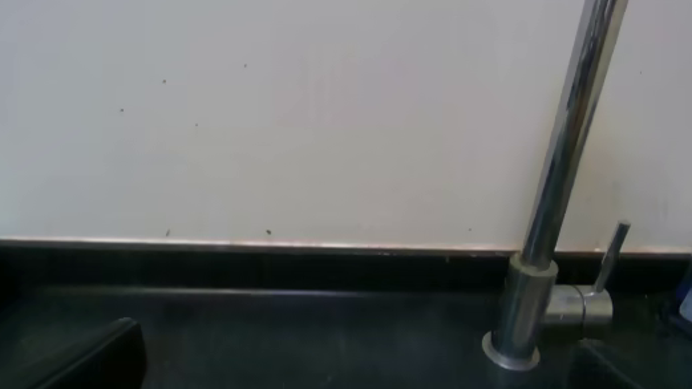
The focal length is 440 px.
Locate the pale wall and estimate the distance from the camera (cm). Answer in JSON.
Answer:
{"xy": [264, 90], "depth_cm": 39.1}

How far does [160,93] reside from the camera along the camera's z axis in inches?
15.39

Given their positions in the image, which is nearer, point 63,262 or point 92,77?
point 92,77

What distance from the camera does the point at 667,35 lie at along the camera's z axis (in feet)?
1.226

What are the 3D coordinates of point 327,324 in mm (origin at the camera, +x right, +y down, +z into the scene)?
(-17, 123, 409)

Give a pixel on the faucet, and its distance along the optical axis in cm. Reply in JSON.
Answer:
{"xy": [557, 185], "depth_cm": 30.5}

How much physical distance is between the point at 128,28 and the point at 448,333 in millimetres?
389

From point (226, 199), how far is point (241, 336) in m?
0.131

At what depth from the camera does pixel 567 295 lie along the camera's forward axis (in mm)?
354

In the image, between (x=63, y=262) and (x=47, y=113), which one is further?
(x=63, y=262)

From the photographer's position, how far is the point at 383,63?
38.2cm

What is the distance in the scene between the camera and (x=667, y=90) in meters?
0.392

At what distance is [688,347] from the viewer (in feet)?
1.285

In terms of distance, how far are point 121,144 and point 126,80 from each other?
0.060 meters

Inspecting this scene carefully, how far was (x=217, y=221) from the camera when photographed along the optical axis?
0.439 meters

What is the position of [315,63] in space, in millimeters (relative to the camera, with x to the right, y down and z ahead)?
(-26, -115, 382)

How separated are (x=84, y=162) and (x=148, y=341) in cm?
17.9

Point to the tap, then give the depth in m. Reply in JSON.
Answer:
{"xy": [567, 144], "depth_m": 0.293}

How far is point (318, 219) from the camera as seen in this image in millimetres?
439

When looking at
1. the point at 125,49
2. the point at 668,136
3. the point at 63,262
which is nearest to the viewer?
the point at 125,49
